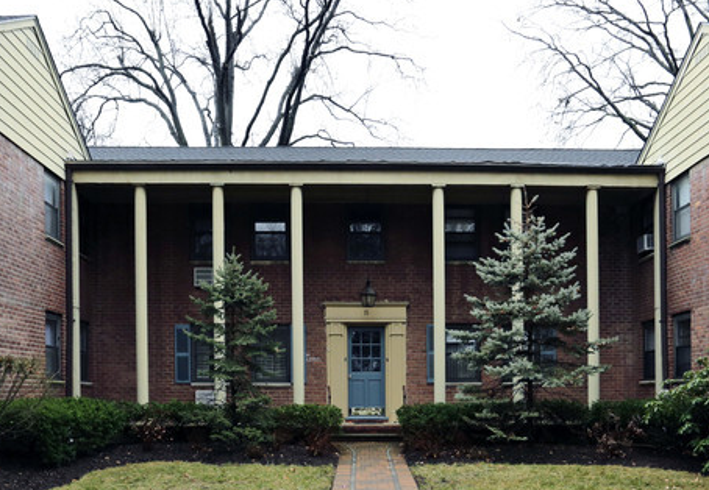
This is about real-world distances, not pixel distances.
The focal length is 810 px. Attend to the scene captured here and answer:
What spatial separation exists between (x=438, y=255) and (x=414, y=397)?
3.58m

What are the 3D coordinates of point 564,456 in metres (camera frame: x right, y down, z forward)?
(3.13, 3.15, 11.84)

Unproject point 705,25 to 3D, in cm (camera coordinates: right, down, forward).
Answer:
(628, -392, 1435)

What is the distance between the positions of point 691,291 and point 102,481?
10.5m

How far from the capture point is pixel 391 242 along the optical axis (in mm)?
17552

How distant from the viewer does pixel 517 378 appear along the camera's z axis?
491 inches

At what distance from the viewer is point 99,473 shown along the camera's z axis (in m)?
10.5

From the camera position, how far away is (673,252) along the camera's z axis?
15.4m

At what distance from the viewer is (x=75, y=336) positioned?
15.3 meters

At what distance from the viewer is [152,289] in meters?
17.3

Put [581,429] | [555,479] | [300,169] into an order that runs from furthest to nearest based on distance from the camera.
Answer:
[300,169], [581,429], [555,479]

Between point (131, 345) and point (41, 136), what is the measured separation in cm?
483

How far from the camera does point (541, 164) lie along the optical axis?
596 inches

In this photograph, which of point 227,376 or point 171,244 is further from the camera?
point 171,244

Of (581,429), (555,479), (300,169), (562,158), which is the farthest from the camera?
(562,158)

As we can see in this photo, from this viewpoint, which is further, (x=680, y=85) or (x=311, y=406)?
(x=680, y=85)

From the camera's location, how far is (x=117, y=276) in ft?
56.8

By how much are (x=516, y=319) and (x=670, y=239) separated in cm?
464

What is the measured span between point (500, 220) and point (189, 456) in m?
8.69

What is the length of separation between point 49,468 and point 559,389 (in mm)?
9776

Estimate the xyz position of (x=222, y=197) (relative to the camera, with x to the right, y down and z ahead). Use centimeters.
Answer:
(-245, -88, 1518)

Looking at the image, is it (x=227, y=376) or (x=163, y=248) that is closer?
(x=227, y=376)

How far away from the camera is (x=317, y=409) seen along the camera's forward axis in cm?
1319
